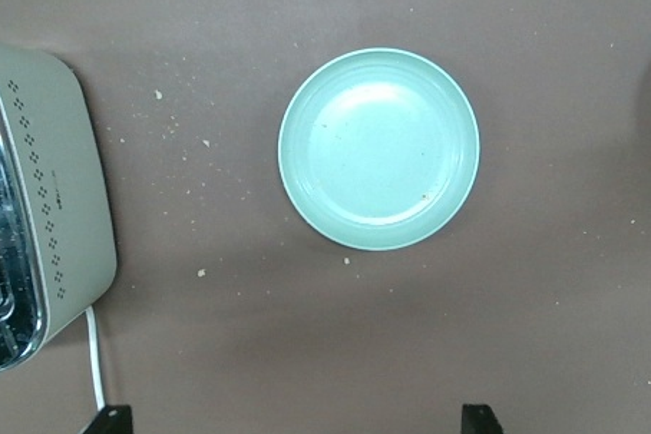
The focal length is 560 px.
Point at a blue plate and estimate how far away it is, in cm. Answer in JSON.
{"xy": [379, 135], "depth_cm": 56.3}
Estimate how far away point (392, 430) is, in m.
0.618
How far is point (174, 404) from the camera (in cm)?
60.0
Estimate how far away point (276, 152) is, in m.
0.565
